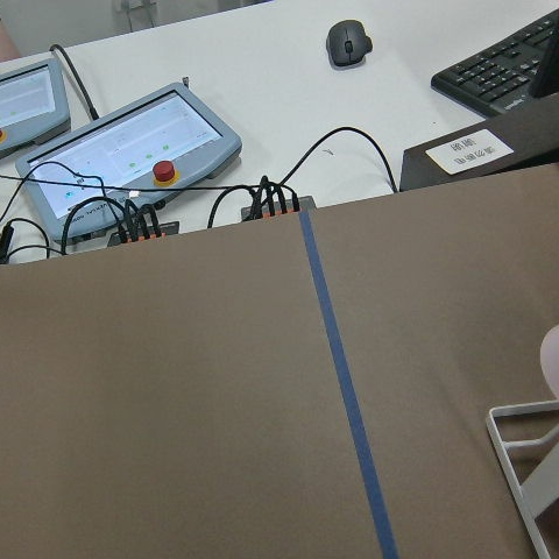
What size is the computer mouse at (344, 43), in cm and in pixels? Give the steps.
Physical size ~ 6.5 cm
Opposite edges: (327, 49), (367, 36)
Size in the image = sqrt((367 - 327)**2 + (49 - 36)**2) = 42 px
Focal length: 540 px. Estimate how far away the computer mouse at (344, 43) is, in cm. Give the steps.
Depth = focal length * physical size / size in the image = 540 * 6.5 / 42 = 83.6 cm
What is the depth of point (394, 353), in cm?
43.5
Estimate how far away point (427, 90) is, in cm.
80.0
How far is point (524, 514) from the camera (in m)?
0.342
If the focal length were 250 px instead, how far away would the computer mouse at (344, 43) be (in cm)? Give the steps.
Depth = focal length * physical size / size in the image = 250 * 6.5 / 42 = 38.7 cm
